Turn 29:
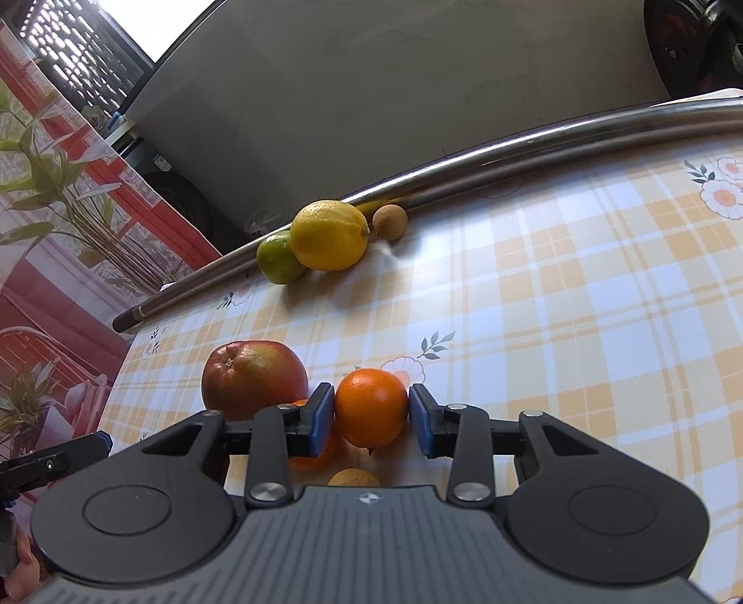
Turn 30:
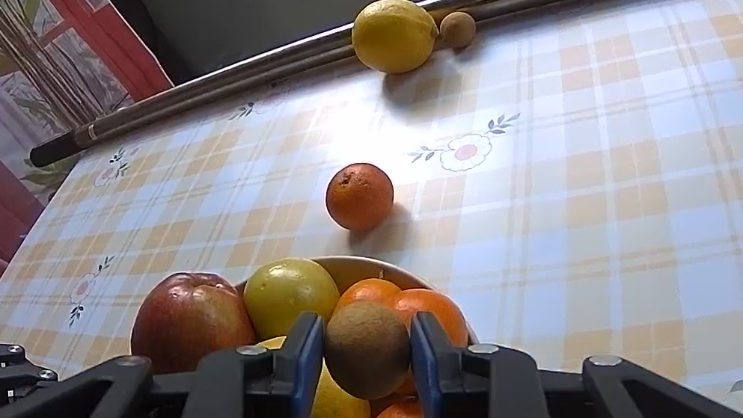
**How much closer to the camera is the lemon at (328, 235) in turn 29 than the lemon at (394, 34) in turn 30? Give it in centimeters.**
14.4 cm

